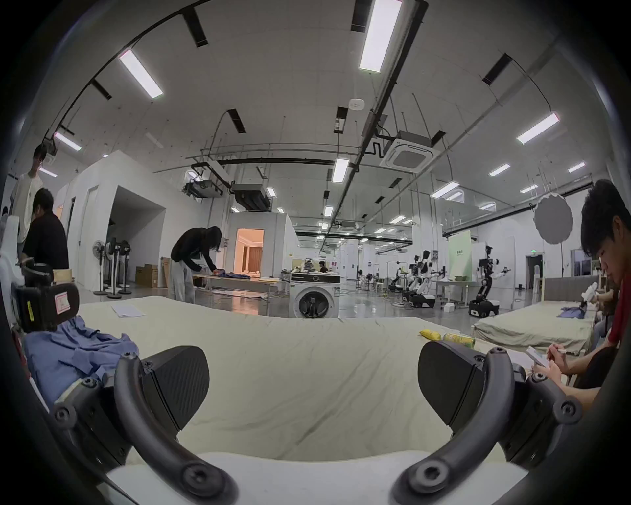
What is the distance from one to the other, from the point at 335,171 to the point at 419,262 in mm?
3522

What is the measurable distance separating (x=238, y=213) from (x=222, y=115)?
389.3 cm

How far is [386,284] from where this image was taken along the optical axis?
7858 millimetres

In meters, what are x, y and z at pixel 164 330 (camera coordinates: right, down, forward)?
(-0.632, 0.324, 0.563)

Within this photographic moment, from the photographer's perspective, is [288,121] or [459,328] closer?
[459,328]

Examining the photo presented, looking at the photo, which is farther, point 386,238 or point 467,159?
point 386,238

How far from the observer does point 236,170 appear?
6410mm

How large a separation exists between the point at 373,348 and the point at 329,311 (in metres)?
1.485

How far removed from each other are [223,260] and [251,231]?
163.6cm

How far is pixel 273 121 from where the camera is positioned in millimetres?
4813

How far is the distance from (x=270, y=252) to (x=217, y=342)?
6.571 m

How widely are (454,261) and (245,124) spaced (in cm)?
784.2

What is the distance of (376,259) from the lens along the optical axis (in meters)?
8.302

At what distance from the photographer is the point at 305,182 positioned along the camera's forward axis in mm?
8697

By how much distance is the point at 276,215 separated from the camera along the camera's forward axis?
23.617 ft

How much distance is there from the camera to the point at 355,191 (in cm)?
899.1

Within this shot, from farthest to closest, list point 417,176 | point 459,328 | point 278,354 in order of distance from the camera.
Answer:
point 417,176, point 459,328, point 278,354

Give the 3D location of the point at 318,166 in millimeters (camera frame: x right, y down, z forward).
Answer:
(126, -3712, 7449)

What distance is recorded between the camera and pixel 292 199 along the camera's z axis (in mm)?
9216

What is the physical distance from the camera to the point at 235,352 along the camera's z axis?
56.0 centimetres

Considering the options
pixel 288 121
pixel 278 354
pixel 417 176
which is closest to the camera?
pixel 278 354

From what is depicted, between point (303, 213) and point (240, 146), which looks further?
point (303, 213)

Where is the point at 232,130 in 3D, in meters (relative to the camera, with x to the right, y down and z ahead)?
(-2.814, -4.160, 5.033)
